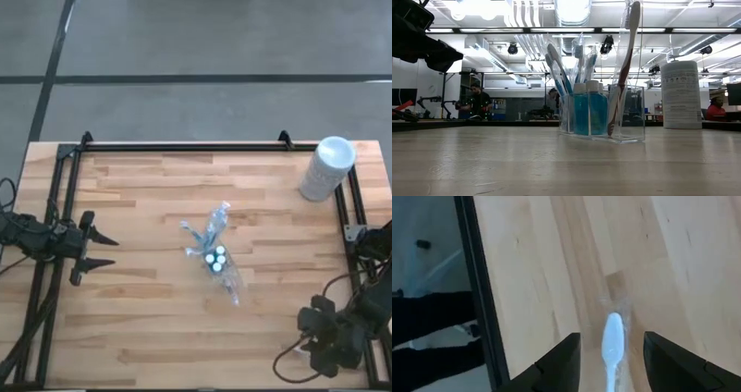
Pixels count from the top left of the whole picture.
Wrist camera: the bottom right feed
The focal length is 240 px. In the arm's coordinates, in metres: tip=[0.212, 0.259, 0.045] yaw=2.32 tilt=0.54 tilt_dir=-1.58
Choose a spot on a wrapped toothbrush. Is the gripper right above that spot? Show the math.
Wrapped toothbrush: pixel (612, 339)
Going straight down, the gripper lands at: (642, 333)
Error right in the image ~ -0.017 m
Error up in the image ~ -0.003 m
Image right, in the arm's axes = (cos(yaw), sin(yaw)) = (cos(2.32), sin(2.32)) = (-0.681, 0.732)
Image up, in the arm's axes = (-sin(yaw), cos(yaw)) = (-0.732, -0.681)
Move = error right * image right + error up * image up = -0.017 * (-0.681, 0.732) + (-0.003) * (-0.732, -0.681) = (0.014, -0.010) m
Target = tip + move = (0.212, 0.259) + (0.014, -0.010) = (0.226, 0.249) m
Distance to move = sqrt(0.014**2 + (-0.010)**2) = 0.017 m
Lined up (within 0.02 m)? 0.017 < 0.02, so yes
